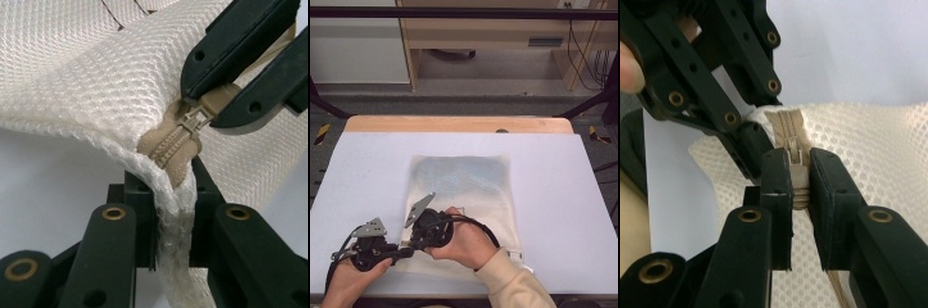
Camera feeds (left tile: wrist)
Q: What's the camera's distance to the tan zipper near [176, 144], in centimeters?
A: The estimated depth of the tan zipper near [176, 144] from the camera is 7.5 centimeters.
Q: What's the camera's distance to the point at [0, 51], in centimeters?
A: The estimated depth of the point at [0, 51] from the camera is 12.2 centimeters.
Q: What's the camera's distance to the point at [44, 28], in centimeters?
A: The estimated depth of the point at [44, 28] from the camera is 15.3 centimeters.
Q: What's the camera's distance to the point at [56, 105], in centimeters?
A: The estimated depth of the point at [56, 105] from the camera is 7.8 centimeters.
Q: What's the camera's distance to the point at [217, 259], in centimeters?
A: The estimated depth of the point at [217, 259] from the camera is 7.0 centimeters.
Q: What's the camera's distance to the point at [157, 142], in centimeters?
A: The estimated depth of the point at [157, 142] from the camera is 7.3 centimeters.
